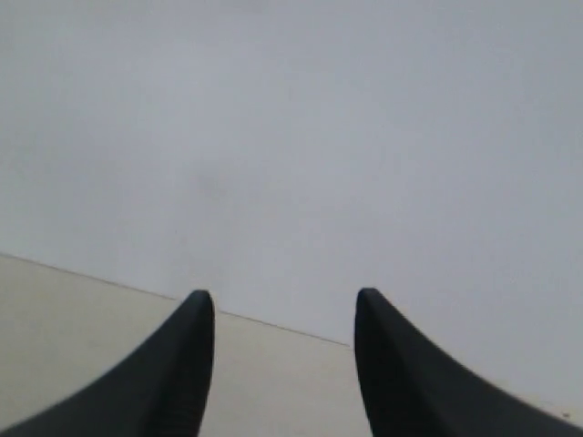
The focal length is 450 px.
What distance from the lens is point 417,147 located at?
44.5cm

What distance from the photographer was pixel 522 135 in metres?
0.435

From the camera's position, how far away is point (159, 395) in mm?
72

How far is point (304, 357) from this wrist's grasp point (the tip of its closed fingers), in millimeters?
425

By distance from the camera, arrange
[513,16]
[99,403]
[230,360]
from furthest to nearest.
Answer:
[230,360] > [513,16] > [99,403]

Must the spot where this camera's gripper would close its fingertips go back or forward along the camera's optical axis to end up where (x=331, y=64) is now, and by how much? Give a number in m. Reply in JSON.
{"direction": "forward", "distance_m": 0.299}

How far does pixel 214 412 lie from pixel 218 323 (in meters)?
0.019

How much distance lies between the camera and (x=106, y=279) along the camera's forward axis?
1.739 ft

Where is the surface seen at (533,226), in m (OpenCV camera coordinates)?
(0.253, 0.027, 0.471)

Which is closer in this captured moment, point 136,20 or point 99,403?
point 99,403

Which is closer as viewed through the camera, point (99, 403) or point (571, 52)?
point (99, 403)

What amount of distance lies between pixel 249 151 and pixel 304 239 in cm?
11.4

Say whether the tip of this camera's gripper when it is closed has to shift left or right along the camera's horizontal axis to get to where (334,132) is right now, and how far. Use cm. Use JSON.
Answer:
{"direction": "right", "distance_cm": 4.2}

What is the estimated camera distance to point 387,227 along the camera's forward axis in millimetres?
477

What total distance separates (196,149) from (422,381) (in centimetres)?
40.8

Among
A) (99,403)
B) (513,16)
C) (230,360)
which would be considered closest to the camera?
(99,403)

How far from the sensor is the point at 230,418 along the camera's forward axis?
0.445 metres

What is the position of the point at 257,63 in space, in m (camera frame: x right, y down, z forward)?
(-0.031, -0.129, 0.422)

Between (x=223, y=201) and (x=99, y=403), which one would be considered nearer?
(x=99, y=403)

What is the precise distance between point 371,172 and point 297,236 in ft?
0.345

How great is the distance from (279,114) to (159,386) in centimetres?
38.2

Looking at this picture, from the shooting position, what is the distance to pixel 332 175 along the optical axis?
459mm

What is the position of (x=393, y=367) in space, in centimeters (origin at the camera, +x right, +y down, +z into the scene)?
(1.9, 3.1, 8.5)

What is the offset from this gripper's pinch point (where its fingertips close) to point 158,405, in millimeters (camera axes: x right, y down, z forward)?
(-22, -2, -51)

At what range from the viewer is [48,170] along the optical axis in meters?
0.477

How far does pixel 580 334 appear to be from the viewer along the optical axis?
52.9 centimetres
